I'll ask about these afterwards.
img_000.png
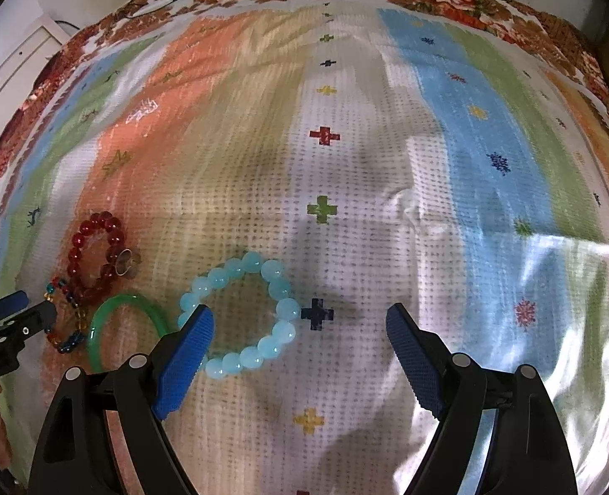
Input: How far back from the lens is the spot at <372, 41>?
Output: 218 mm
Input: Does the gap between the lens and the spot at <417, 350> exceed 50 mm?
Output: yes
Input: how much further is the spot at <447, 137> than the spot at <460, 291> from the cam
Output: 30 mm
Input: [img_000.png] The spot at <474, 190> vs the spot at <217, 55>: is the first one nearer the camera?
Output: yes
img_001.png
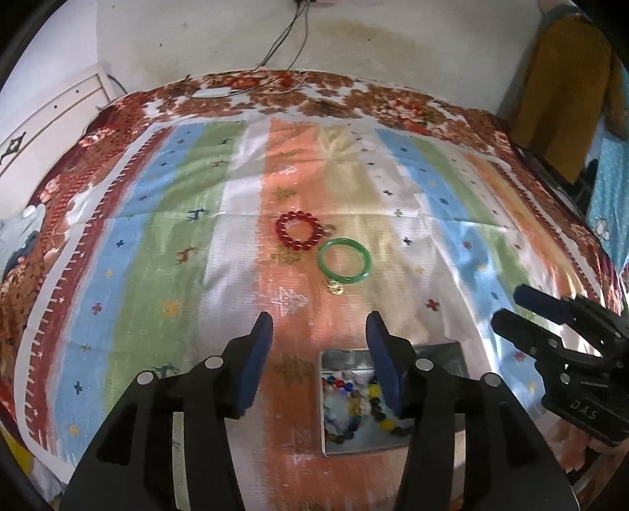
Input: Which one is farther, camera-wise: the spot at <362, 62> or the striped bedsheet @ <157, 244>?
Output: the spot at <362, 62>
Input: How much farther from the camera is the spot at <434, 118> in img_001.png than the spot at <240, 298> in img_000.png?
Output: 657 mm
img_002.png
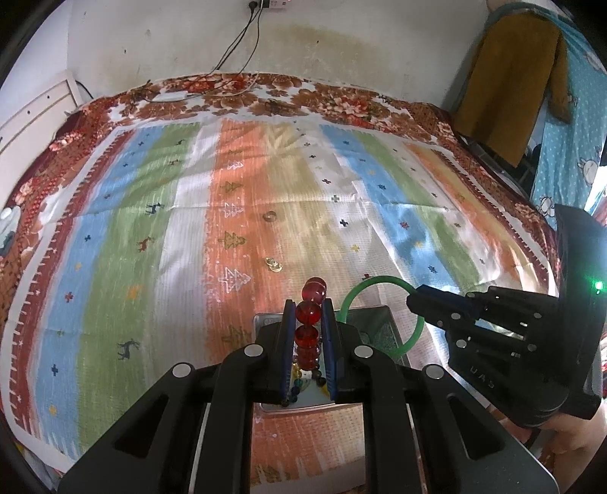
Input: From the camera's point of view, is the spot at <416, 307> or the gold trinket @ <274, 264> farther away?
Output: the gold trinket @ <274, 264>
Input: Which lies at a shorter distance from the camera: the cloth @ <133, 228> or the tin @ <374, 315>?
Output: the tin
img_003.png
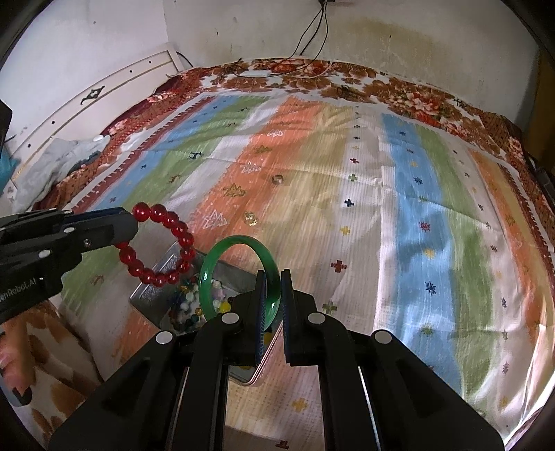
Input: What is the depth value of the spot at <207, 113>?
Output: 591 mm
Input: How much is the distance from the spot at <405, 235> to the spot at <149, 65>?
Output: 1358 mm
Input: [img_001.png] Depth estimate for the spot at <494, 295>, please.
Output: 324 mm
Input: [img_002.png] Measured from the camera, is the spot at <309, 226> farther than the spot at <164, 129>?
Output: no
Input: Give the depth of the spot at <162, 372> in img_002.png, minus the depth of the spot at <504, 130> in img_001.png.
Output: -618 mm
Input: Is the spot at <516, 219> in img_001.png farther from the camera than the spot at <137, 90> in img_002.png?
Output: no
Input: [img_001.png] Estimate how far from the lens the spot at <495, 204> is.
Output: 518 mm
